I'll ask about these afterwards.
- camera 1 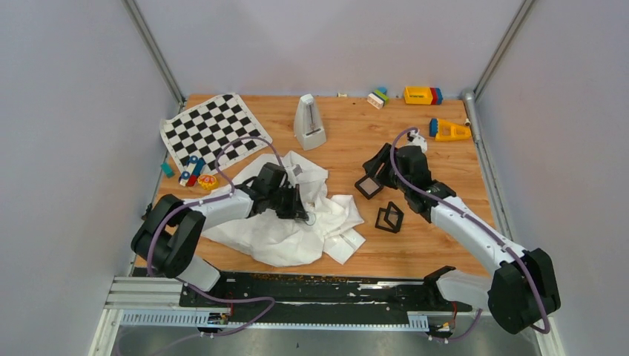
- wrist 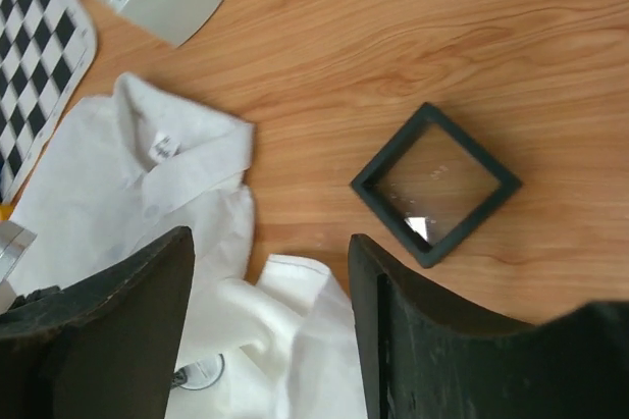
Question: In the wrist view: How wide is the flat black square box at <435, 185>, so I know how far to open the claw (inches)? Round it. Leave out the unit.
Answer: 3

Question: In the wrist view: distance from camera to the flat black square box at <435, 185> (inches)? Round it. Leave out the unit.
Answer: 10

